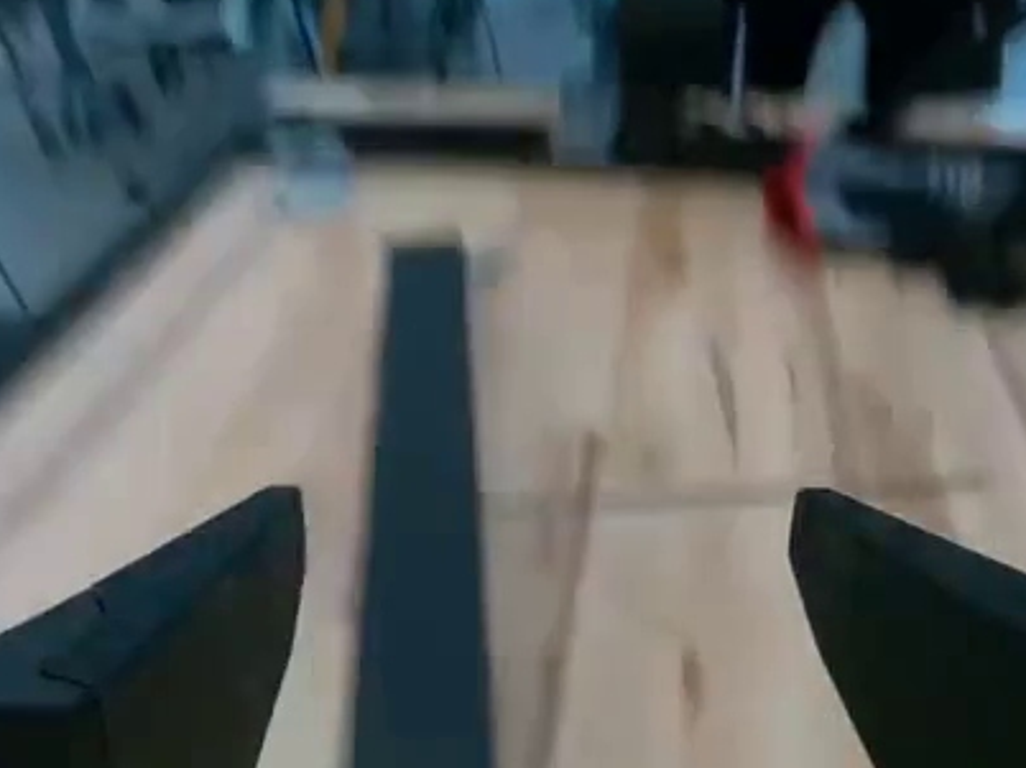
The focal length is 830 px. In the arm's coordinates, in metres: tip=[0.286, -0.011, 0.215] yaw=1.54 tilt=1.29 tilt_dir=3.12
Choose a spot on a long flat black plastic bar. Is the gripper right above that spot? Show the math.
Long flat black plastic bar: at (422, 534)
Going straight down, the gripper lands: below the image
Error right in the image ≈ -0.043 m
Error up in the image ≈ 0.171 m
Image right, in the arm's axes = (cos(yaw), sin(yaw)) = (cos(1.54), sin(1.54)) = (0.031, 1.000)
Image up, in the arm's axes = (-sin(yaw), cos(yaw)) = (-1.000, 0.031)
Move = error right · image right + error up · image up = -0.043 · (0.031, 1.000) + 0.171 · (-1.000, 0.031) = (-0.172, -0.038) m
Goal = tip + move = (0.286, -0.011) + (-0.172, -0.038) = (0.114, -0.049) m
Length of the move = √((-0.172)² + (-0.038)²) = 0.176 m
Lined up (within 0.02 m)? 0.176 ≥ 0.02, so no
